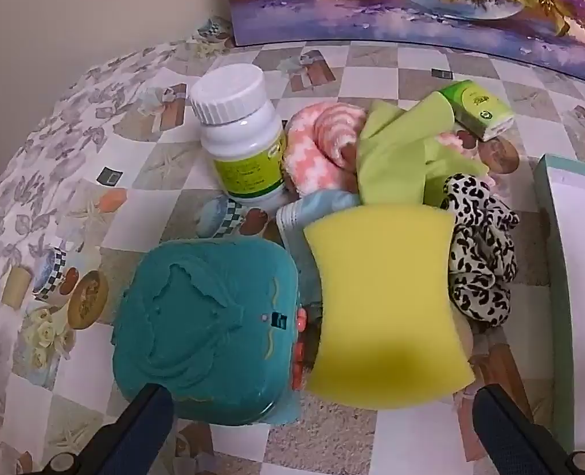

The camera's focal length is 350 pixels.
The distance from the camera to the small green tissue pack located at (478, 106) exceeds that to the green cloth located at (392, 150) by six centimetres.
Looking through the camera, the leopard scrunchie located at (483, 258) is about eighteen centimetres away.
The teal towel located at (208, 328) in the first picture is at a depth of thirteen centimetres.
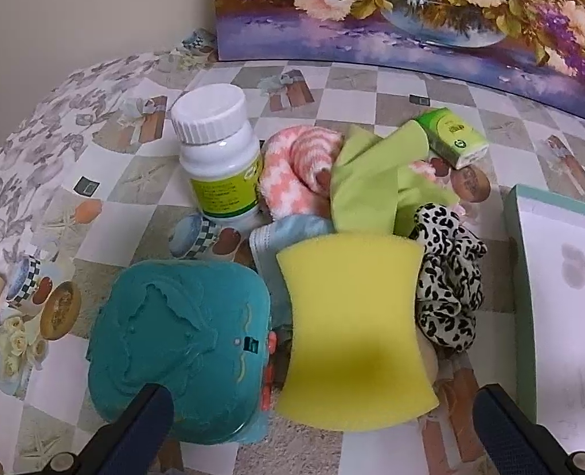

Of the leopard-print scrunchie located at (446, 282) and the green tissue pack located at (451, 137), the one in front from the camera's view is the leopard-print scrunchie.
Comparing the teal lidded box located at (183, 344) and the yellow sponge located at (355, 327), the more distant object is the yellow sponge.
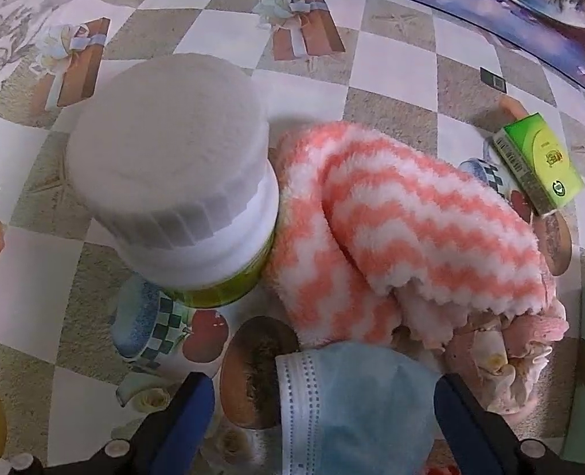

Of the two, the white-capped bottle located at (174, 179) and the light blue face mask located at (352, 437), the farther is the light blue face mask.
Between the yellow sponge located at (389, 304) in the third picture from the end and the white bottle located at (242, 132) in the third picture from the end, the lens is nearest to the yellow sponge.
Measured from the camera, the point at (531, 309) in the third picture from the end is nineteen centimetres away.
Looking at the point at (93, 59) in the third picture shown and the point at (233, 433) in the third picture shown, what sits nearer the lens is the point at (233, 433) in the third picture shown.
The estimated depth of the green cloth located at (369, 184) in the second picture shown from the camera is twenty-three centimetres.
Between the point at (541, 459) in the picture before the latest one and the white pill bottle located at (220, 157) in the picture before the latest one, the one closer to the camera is the point at (541, 459) in the picture before the latest one.
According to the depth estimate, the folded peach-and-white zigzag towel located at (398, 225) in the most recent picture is thirteen centimetres from the camera.
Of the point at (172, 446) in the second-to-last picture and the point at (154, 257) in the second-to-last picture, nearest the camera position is the point at (172, 446) in the second-to-last picture.
